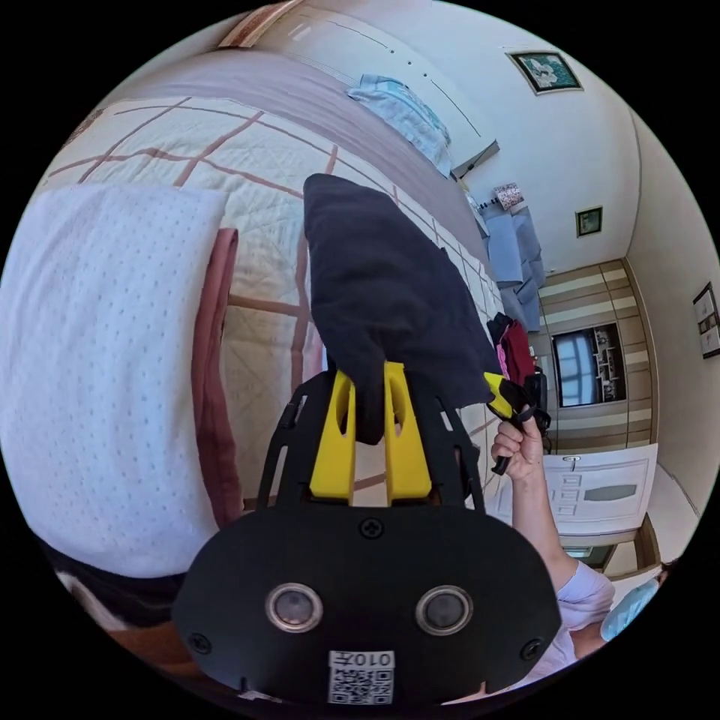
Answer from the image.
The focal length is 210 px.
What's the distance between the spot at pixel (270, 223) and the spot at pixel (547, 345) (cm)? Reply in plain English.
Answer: Straight line: 414.3 cm.
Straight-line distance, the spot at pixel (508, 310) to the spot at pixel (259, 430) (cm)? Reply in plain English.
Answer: 268.6 cm
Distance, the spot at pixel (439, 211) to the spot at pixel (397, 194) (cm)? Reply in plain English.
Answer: Around 30.2 cm.
